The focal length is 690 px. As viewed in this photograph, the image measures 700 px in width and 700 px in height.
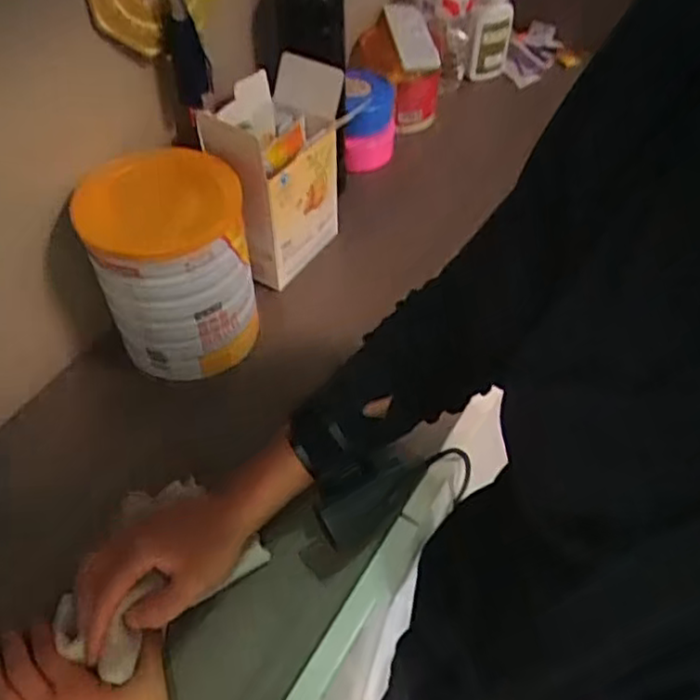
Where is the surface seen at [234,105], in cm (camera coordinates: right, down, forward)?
(-10.7, -22.7, 63.6)

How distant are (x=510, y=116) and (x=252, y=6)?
461 mm

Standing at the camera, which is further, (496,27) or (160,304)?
(496,27)

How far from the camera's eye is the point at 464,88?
0.955 metres

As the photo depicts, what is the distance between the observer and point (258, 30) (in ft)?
2.420

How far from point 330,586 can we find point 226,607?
76 mm

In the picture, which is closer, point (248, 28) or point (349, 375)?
point (349, 375)

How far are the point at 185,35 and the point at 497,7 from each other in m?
0.512

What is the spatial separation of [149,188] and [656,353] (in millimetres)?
432

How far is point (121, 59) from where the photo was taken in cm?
54.7

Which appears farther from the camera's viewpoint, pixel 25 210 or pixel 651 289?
pixel 25 210

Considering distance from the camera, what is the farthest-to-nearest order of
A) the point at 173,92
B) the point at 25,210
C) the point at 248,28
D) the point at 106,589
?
the point at 248,28 → the point at 173,92 → the point at 25,210 → the point at 106,589

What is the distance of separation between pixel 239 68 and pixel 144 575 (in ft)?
1.786

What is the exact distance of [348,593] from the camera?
0.498m

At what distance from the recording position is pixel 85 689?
43.5 cm

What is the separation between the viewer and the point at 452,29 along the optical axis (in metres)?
0.906

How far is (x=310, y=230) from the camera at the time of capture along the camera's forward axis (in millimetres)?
695

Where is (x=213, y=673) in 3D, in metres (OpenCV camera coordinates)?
(-0.092, 0.220, 0.466)

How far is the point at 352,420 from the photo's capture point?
0.489 meters

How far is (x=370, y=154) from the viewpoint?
32.44 inches

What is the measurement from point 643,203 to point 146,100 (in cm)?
43.8

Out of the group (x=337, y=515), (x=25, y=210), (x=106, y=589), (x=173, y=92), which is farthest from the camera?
(x=173, y=92)

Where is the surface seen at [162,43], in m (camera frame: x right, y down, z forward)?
(-0.153, -0.251, 0.563)
